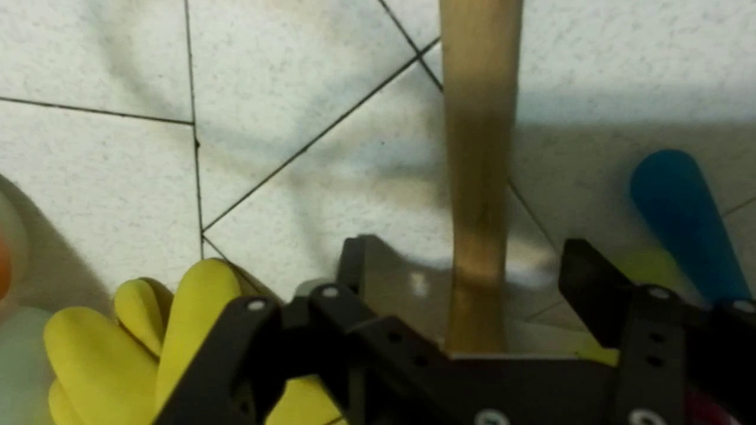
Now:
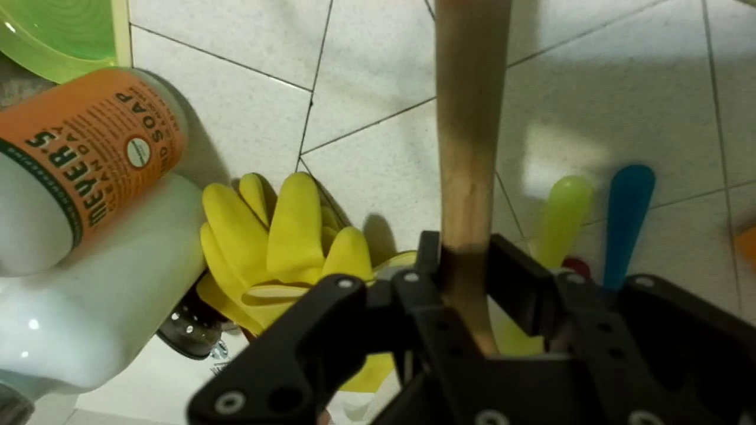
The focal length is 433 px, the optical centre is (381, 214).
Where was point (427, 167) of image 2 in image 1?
[399, 205]
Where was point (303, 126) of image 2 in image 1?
[194, 184]
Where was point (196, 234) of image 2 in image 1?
[46, 400]
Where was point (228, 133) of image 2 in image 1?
[88, 222]
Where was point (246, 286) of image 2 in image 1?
out of view
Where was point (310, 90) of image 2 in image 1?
[190, 122]
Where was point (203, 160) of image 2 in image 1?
[63, 275]
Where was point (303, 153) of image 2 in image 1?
[207, 228]
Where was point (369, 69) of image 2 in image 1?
[269, 66]
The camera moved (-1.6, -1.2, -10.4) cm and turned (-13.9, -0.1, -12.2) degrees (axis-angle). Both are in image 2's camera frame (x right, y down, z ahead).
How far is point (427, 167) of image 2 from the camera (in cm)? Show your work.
In image 1: (399, 205)
Lens distortion: small
With the camera's turn undone = (399, 205) rotated by (13.9, 0.1, 12.2) degrees = (413, 102)
Parallax in y = 102 - 167 = -65 px
Pixels from centre = 102 - 214 = -112 px
Depth = (focal length × move down - pixels from centre × move ahead) / parallax = (433 × (-1.2) - (-112) × (-10.4)) / (-65) = (-519.6 - 1164.8) / (-65) = -1684.4 / (-65) = 25.9 cm
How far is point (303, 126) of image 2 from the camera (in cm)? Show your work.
In image 1: (194, 184)
Lens distortion: small
With the camera's turn undone = (194, 184) rotated by (13.9, 0.1, 12.2) degrees = (207, 33)
Parallax in x = 207 - 303 = -96 px
Pixels from centre = 207 - 381 = -174 px
Depth = (focal length × move right - pixels from centre × move ahead) / parallax = (433 × (-1.6) - (-174) × (-10.4)) / (-96) = (-692.8 - 1809.6) / (-96) = -2502.4 / (-96) = 26.1 cm
